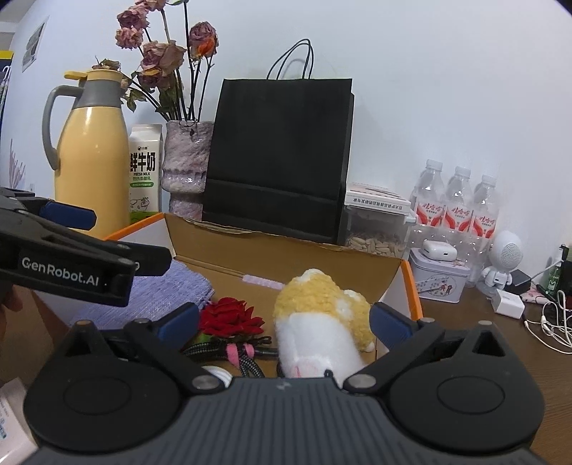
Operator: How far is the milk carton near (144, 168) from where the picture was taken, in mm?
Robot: 472 mm
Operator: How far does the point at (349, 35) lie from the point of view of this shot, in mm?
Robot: 420 mm
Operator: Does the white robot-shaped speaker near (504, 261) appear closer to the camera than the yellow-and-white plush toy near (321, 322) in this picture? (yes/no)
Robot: no
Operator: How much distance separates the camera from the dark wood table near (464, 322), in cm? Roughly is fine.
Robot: 32 cm
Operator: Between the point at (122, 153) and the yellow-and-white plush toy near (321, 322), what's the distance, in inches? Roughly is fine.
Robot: 15 in
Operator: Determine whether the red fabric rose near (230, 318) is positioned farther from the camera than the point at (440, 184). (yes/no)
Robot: no
